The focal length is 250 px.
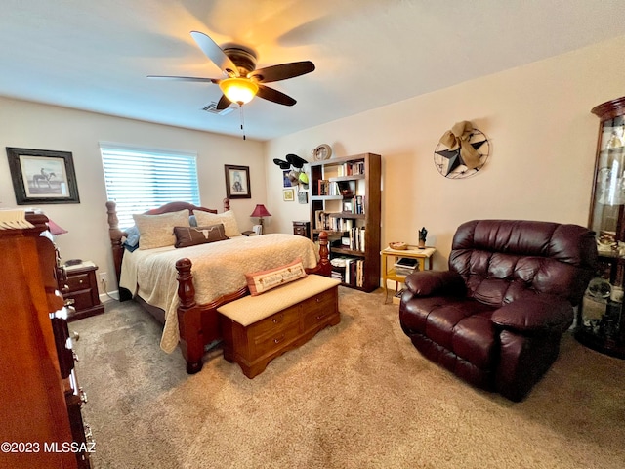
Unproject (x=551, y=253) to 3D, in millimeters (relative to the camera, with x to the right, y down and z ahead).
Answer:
(1820, 145, 1916)

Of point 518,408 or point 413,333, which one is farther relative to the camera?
point 413,333

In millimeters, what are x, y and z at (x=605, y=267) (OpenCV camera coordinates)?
(2346, 262, 2010)

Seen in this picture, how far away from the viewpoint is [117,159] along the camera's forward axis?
3348 mm

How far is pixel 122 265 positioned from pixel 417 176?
3.86 meters

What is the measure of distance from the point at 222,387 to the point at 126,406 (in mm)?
573

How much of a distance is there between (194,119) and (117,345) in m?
2.86

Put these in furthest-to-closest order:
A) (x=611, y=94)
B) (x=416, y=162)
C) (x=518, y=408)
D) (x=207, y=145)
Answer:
1. (x=207, y=145)
2. (x=416, y=162)
3. (x=611, y=94)
4. (x=518, y=408)

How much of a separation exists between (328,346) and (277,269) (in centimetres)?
82

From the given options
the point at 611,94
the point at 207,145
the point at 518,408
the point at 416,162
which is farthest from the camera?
the point at 207,145

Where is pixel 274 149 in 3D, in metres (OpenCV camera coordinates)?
(-0.70, -1.60, 4.71)

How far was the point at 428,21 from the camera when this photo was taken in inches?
66.1

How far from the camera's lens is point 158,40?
1.78 m

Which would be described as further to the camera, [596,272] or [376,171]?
[376,171]

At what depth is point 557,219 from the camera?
2.29 meters

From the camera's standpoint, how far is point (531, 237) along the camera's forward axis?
2031mm

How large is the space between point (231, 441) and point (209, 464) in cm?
14

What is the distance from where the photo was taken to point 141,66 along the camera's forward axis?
2.12 m

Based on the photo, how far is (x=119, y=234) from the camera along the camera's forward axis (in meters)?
3.21

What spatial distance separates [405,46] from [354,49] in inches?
15.6

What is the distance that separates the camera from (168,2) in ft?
4.72

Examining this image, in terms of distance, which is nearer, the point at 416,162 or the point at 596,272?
the point at 596,272

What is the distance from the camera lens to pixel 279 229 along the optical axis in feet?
16.2
